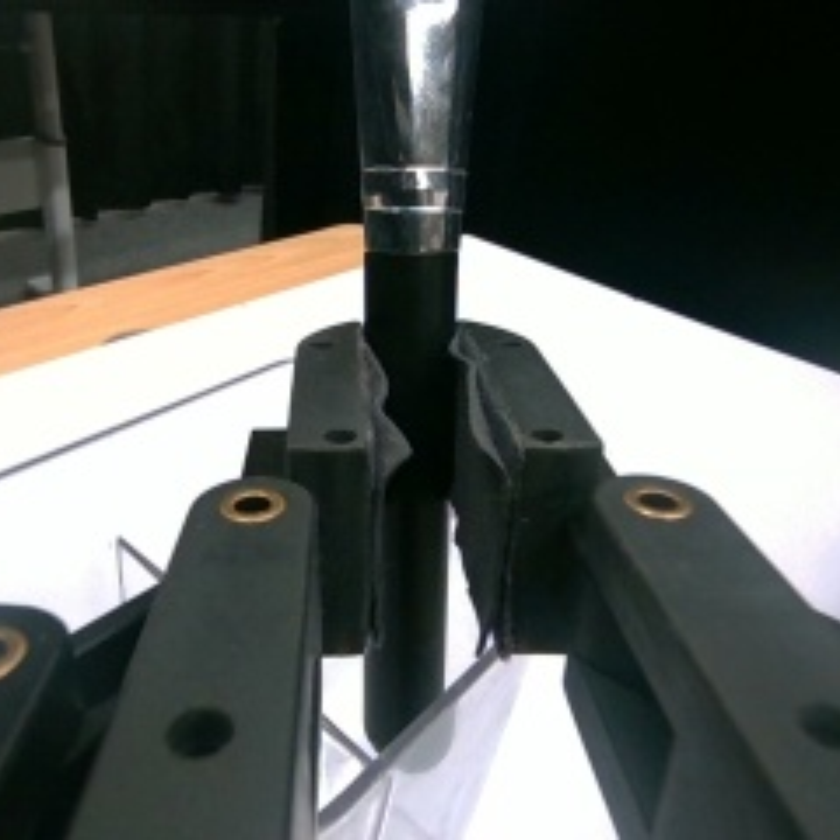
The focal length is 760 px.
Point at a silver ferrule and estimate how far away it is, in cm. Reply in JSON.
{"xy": [414, 36], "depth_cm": 8.5}
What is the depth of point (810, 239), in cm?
63.6
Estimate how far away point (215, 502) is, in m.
0.073
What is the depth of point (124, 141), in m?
2.174
